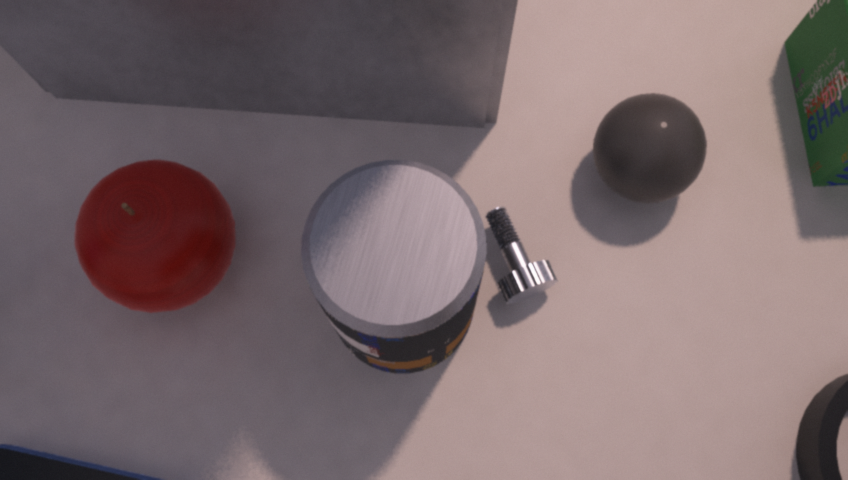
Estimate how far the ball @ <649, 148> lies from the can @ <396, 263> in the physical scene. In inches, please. 5.9 inches
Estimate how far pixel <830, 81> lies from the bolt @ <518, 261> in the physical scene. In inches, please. 7.4 inches
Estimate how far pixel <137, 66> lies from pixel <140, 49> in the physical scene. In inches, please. 0.8 inches
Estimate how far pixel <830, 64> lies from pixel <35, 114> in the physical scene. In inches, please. 17.1 inches
